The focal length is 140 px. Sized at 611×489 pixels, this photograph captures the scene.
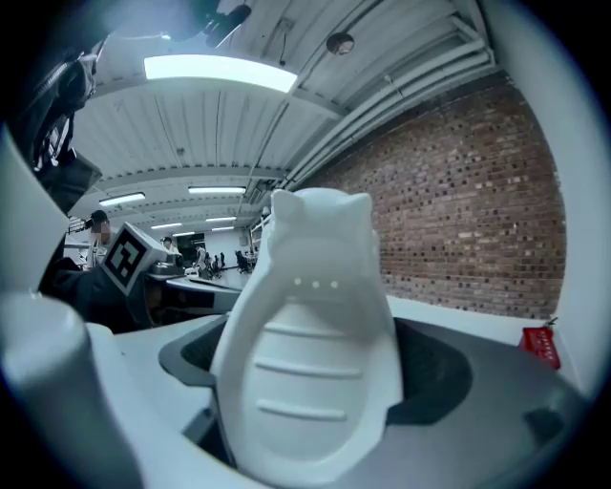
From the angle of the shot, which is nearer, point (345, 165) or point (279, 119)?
point (279, 119)

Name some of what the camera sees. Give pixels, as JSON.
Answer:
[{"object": "soap dish", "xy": [311, 362]}]

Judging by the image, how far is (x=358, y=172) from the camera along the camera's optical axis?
69.03 inches

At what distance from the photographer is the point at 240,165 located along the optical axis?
235.1cm

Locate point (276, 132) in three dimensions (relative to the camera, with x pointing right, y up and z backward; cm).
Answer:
(-45.5, 163.8, -172.6)

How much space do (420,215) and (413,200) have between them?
6.74 inches

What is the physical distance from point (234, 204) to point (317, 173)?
275.7 cm

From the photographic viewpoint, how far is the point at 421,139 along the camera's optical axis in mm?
1013

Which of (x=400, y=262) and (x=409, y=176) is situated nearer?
(x=409, y=176)

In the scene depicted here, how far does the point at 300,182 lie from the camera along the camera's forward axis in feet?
9.775

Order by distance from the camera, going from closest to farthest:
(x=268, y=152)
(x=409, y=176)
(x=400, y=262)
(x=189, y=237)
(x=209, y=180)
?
(x=409, y=176)
(x=400, y=262)
(x=268, y=152)
(x=209, y=180)
(x=189, y=237)

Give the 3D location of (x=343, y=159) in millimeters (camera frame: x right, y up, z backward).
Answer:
(525, 1291, -1932)

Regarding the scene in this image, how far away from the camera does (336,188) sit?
2146 mm

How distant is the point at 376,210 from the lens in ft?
5.353

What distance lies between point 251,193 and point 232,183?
67.0cm

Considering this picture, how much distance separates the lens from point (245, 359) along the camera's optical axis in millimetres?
71

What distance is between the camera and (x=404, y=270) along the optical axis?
142.3 centimetres

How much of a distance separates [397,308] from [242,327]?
195.4 cm
